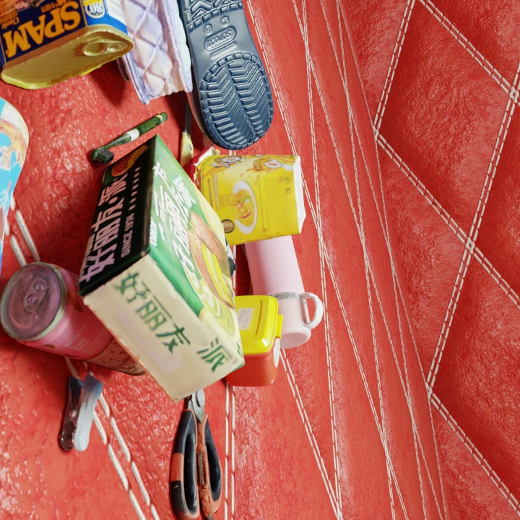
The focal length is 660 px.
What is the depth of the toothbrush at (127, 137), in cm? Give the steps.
Edges: (90, 160), (167, 117)
Real size across the line of sight ≈ 9.0 cm
Apparent size = √((167 - 90)² + (160 - 117)²) = 88 px
Distance from the camera = focal length · real size / apparent size = 660 · 9.0 / 88 = 67.5 cm
